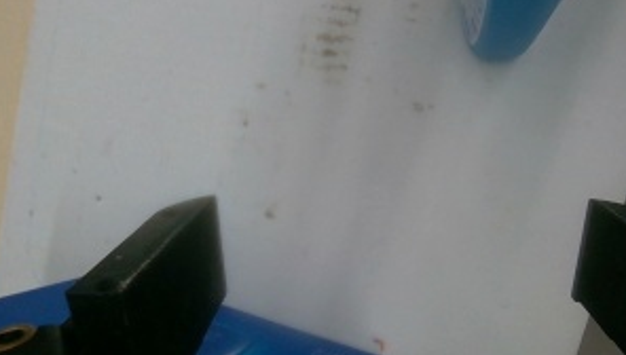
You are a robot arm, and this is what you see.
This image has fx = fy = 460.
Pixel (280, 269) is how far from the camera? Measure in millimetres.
Roughly 372 millimetres.
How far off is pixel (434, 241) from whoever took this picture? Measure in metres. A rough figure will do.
Close to 0.34 metres.
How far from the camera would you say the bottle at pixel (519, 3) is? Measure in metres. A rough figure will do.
About 0.23 metres.
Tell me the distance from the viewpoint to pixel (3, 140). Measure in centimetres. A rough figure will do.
I'd say 44 centimetres.
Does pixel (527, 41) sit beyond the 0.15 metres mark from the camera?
Yes.
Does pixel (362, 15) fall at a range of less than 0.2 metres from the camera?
No.
